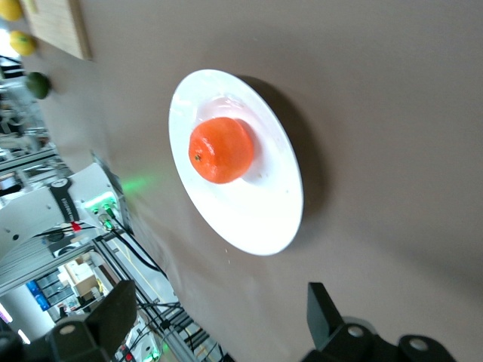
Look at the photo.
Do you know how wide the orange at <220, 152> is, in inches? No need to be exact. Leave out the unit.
3
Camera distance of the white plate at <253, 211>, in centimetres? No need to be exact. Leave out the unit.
35
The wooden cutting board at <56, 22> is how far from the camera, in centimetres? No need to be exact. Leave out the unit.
63
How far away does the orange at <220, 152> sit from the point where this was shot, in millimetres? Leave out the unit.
293
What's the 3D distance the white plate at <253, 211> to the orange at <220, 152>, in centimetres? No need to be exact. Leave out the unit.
10
